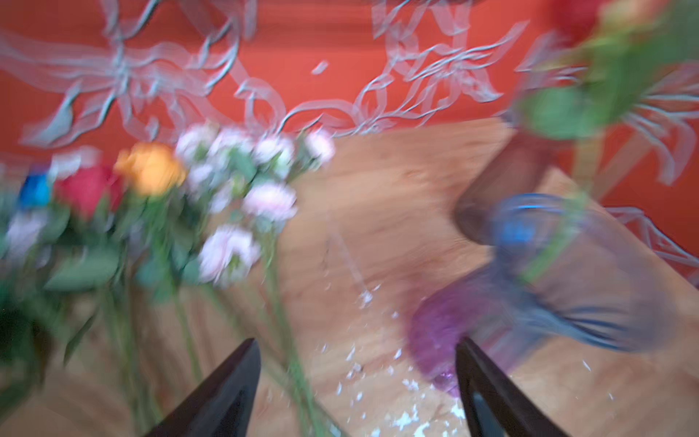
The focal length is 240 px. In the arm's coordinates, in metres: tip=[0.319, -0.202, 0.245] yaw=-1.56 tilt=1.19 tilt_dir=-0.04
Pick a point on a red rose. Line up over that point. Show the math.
Red rose: pixel (81, 190)
Spot straight below the gripper: (329, 408)
Gap right in the picture ≈ -0.280 m
Gap up in the picture ≈ 0.165 m
Picture right, in the arm's axes = (cos(yaw), sin(yaw)) = (cos(-1.56), sin(-1.56)) = (0.011, -1.000)
Picture up, in the arm's axes = (-sin(yaw), cos(yaw)) = (1.000, 0.011)
Move = gap right * picture right + gap up * picture up = -0.280 * (0.011, -1.000) + 0.165 * (1.000, 0.011) = (0.162, 0.282) m
New position = tip + move = (0.319, -0.202) + (0.162, 0.282) = (0.481, 0.080) m
Length of the move = sqrt(0.162^2 + 0.282^2) = 0.325 m
Lined up to begin with (within 0.02 m)? 0.325 >= 0.02, so no
